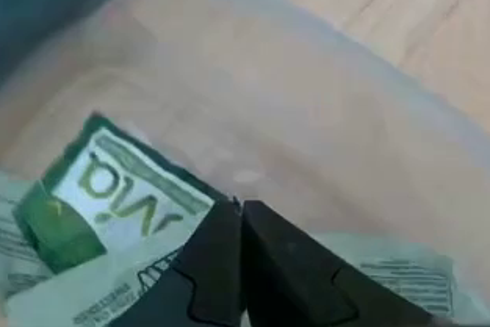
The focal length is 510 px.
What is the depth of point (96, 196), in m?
0.12
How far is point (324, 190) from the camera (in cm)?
12.8
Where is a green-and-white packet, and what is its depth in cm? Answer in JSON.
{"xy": [183, 205], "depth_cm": 12.4}
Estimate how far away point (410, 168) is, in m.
0.13
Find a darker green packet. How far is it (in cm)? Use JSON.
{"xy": [55, 230], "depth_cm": 12.3}
